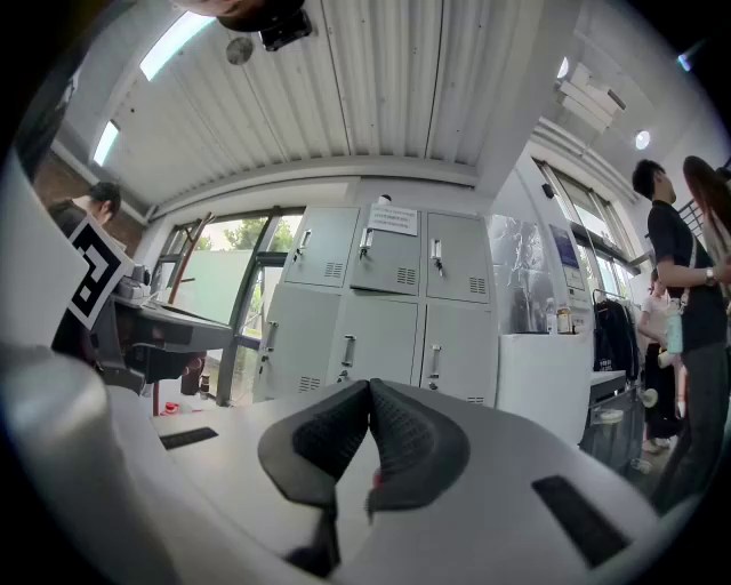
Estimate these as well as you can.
Input: I'd like to know which is nearer the camera: the lockers near (377,309) or the spot at (475,165).
Output: the lockers near (377,309)
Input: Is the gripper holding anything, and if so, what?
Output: Nothing that can be seen
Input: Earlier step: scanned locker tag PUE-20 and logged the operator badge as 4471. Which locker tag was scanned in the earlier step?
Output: PUE-20
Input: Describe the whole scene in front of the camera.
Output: A wide fisheye view shows a bank of grey metal lockers against a wall, with black gripper fingers in the foreground. A person sits at a desk on the left, and other people stand on the right near some hanging dark clothes. There are large windows on both sides and a ribbed white ceiling above.
Input: What distance is there between the spot at (475,165) and the lockers near (377,309)?
Output: roughly 1.860 meters
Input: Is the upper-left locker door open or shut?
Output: Shut
Input: depth check: the spot at (294,167) beyond the spot at (470,326)? (yes/no)
Output: yes
